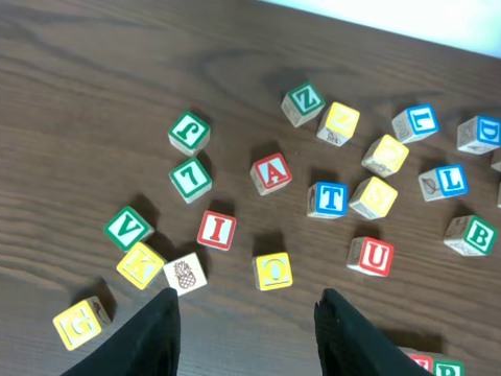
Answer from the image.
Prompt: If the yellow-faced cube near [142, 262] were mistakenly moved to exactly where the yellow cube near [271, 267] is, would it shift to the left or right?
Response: Right.

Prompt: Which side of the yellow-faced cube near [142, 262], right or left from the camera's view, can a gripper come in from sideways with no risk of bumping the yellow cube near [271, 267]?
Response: Left.

